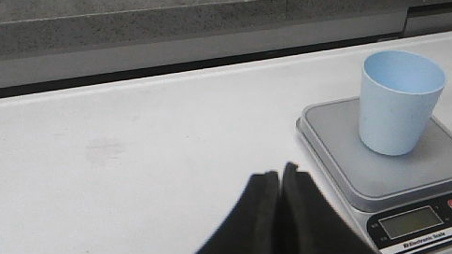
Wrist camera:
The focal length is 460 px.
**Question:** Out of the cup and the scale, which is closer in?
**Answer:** the cup

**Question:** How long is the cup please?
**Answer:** 102 mm

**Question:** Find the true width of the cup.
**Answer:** 66 mm

